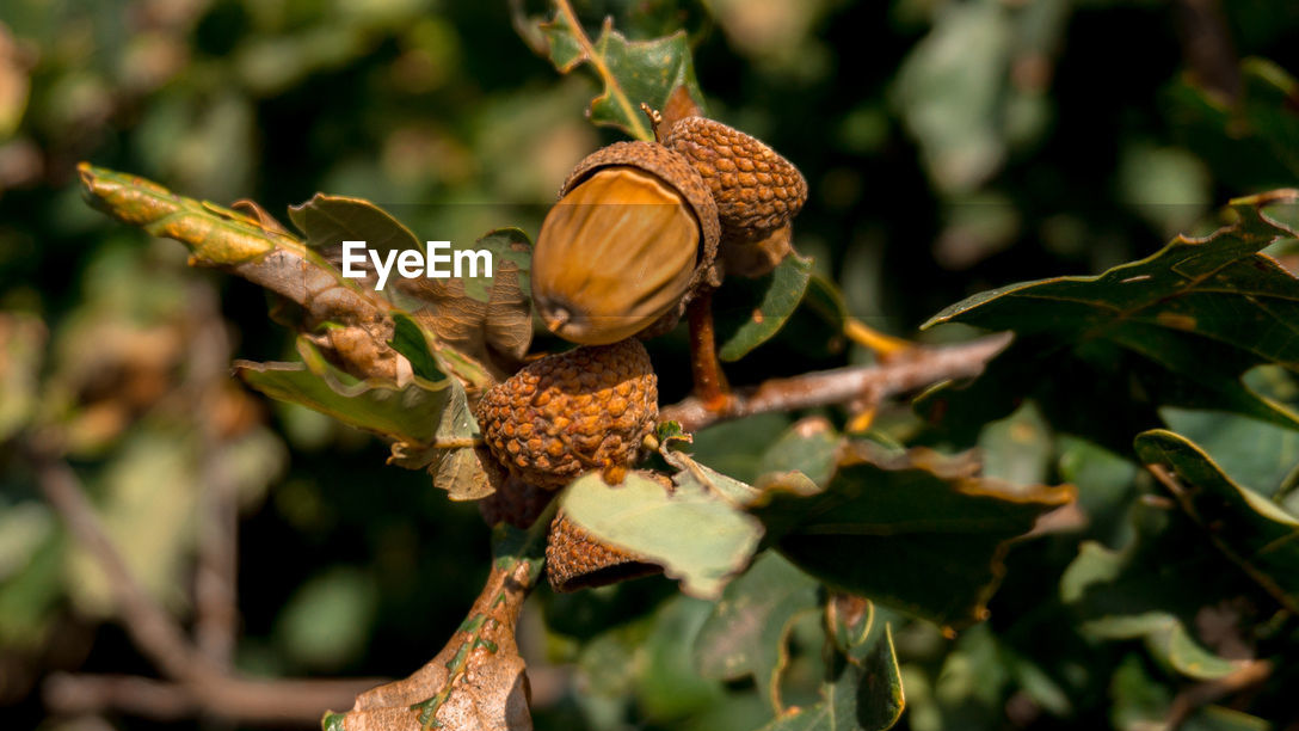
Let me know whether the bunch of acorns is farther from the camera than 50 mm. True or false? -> true
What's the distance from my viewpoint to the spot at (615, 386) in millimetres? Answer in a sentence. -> Its depth is about 138 mm.
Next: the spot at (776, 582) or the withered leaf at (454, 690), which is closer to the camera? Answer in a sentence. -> The withered leaf at (454, 690) is the nearer one.
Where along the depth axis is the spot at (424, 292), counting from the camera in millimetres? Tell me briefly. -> Close to 150 mm.
